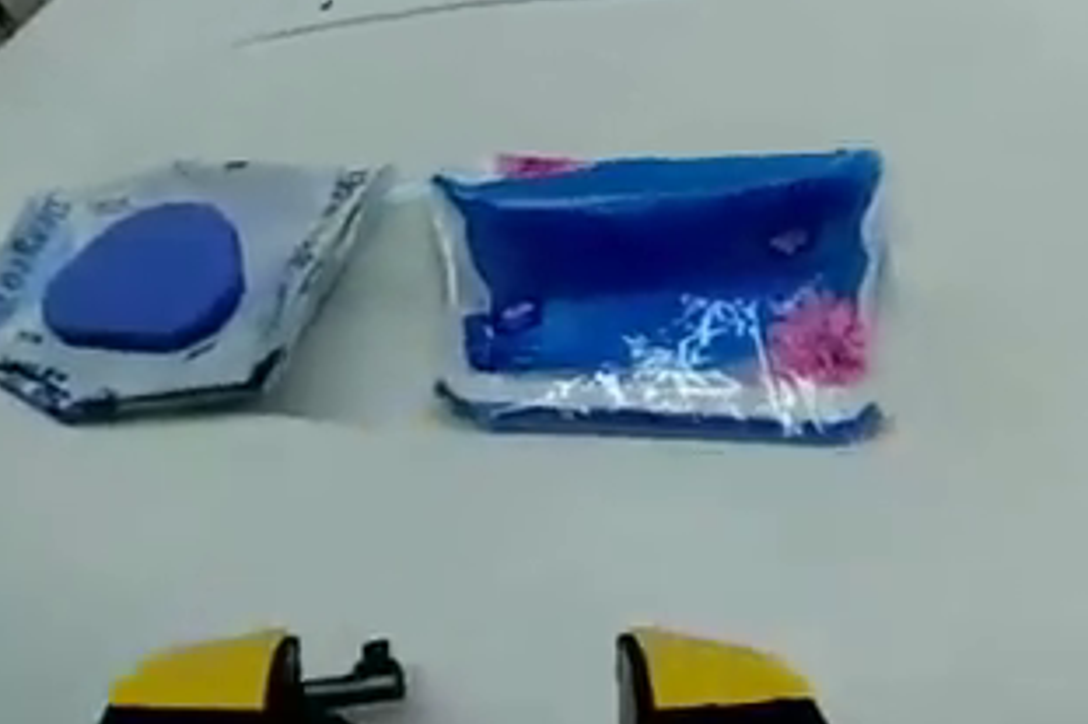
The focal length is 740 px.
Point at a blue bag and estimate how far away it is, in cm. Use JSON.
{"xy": [669, 292], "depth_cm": 20.9}
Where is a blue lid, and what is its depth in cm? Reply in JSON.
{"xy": [155, 288], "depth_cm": 28.0}
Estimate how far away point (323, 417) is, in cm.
23.1
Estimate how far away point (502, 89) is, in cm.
32.2
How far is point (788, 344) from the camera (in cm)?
19.3
